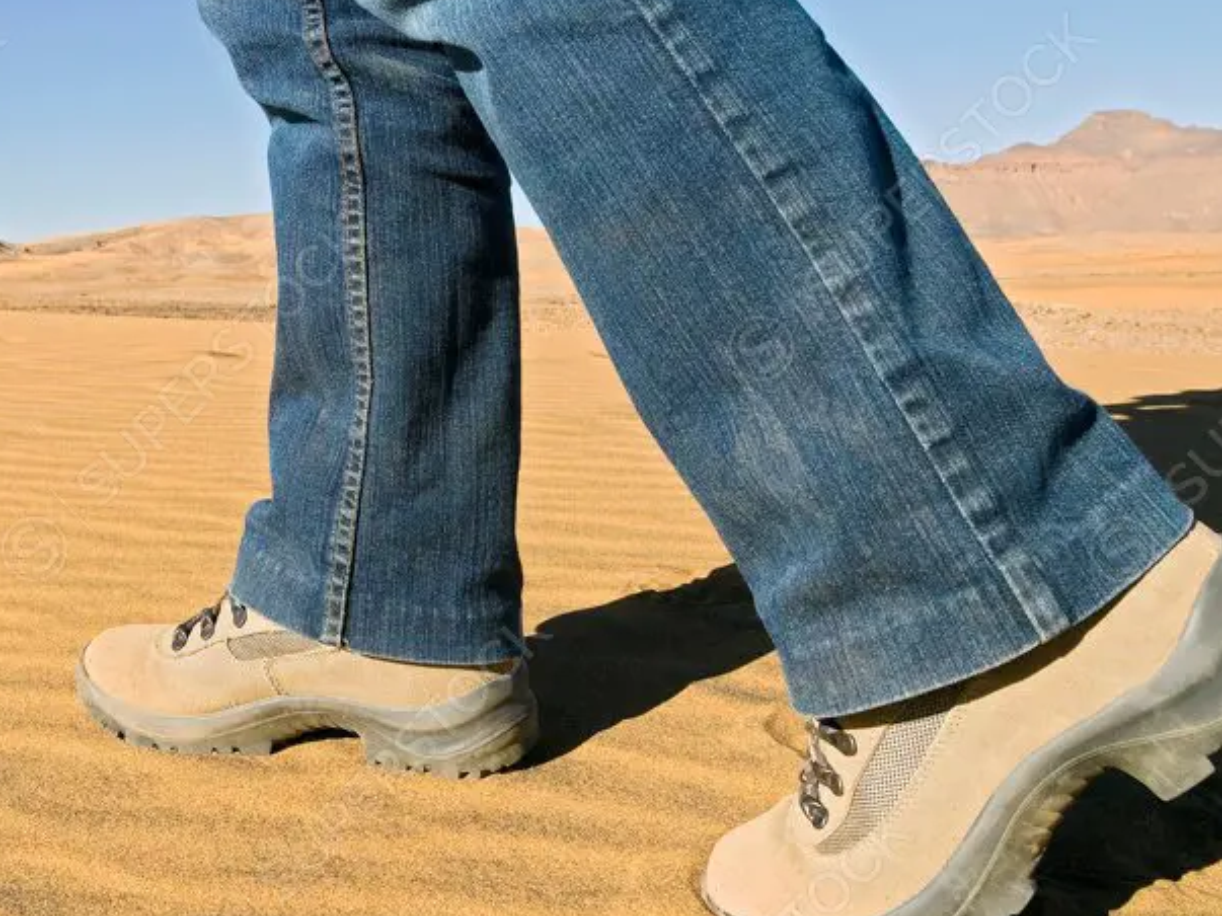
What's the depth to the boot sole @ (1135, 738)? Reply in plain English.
Seen from the camera, the boot sole @ (1135, 738) lies at a depth of 800mm.
